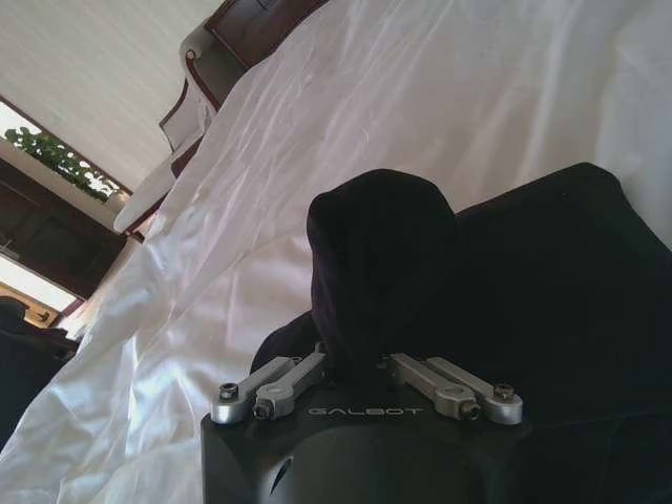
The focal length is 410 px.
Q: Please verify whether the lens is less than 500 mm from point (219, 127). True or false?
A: False
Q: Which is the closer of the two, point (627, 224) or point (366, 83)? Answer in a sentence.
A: The closer one is point (627, 224).
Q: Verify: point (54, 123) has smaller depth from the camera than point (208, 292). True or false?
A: False
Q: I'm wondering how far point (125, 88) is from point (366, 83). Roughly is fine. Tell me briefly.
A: Close to 3743 mm.
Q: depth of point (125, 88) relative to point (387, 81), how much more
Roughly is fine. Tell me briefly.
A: 3063 mm.
